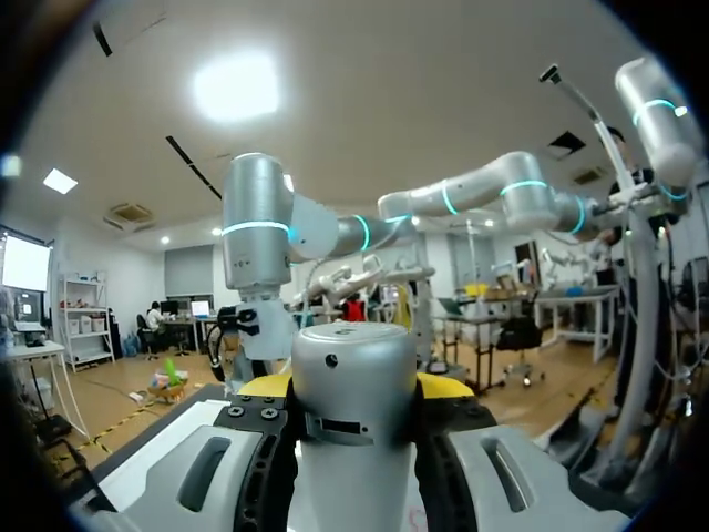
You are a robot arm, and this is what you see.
Operator: depth of the probe at (355, 405)
a: 7 centimeters
b: 11 centimeters
Robot: a
Operator: What's the depth to the spot at pixel (335, 198)?
a: 42 centimeters
b: 181 centimeters
c: 375 centimeters
d: 87 centimeters
Robot: c
Operator: Am I right that the spot at pixel (264, 370) is closer to the camera than the spot at pixel (404, 106), or not?
a: Yes
b: No
Robot: a
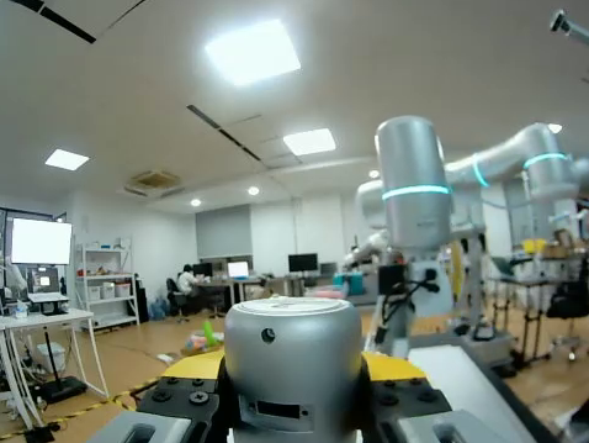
Operator: depth of the spot at pixel (197, 293)
a: 520 centimeters
b: 311 centimeters
Robot: a
Operator: What's the depth to the spot at pixel (438, 248)?
a: 57 centimeters
b: 31 centimeters
c: 190 centimeters
d: 104 centimeters
Robot: b
Operator: Am I right that the spot at pixel (391, 327) is closer to the camera than the spot at pixel (323, 154), or not?
a: No
b: Yes
Robot: b
